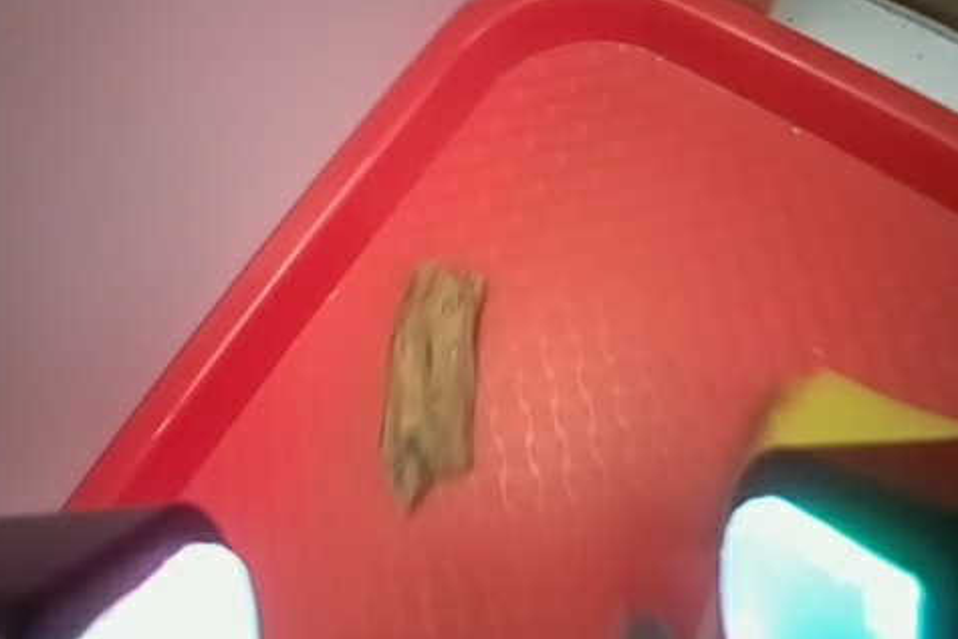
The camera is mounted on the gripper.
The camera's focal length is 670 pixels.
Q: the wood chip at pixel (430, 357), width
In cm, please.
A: 2.3 cm
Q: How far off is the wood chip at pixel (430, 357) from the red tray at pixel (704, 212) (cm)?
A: They're about 8.8 cm apart.
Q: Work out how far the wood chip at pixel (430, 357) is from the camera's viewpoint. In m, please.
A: Its depth is about 0.175 m.
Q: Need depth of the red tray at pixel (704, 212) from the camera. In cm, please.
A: It's 18.9 cm away.
